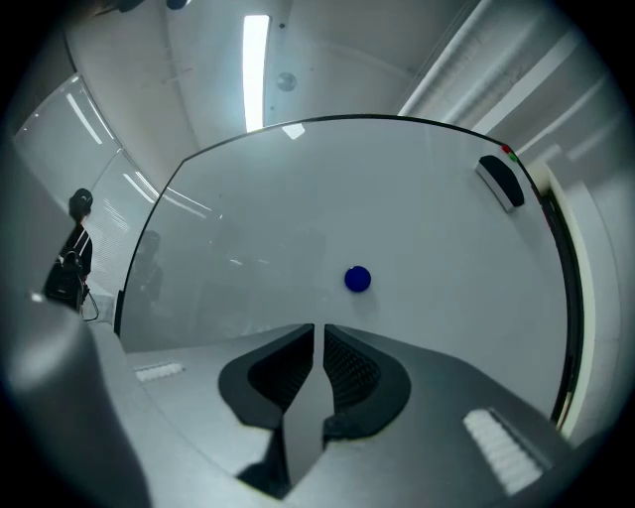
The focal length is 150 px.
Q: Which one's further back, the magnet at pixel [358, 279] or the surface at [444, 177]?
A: The surface at [444, 177].
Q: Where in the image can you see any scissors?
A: I can't tell, because I don't see any scissors.
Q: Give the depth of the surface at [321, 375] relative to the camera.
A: About 136 mm.
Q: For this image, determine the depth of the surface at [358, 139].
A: About 251 mm.
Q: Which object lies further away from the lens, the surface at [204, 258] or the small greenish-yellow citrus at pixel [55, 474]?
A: No small greenish-yellow citrus in view, so I can't say.
